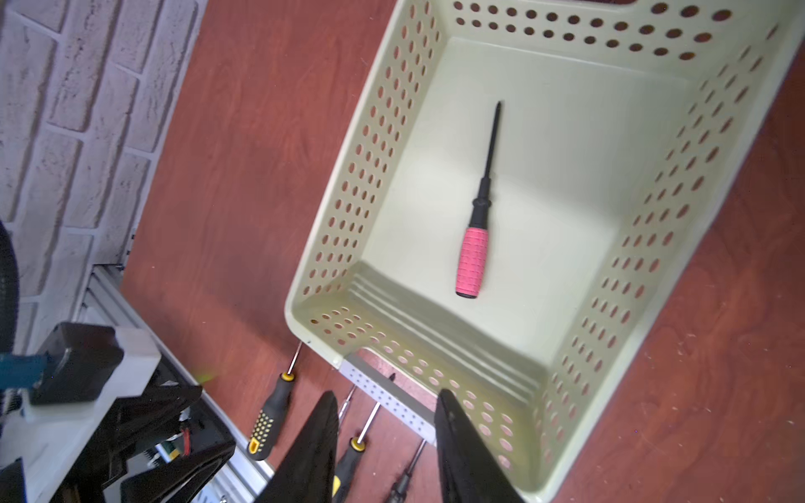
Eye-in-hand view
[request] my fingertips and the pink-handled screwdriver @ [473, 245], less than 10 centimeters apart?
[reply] No.
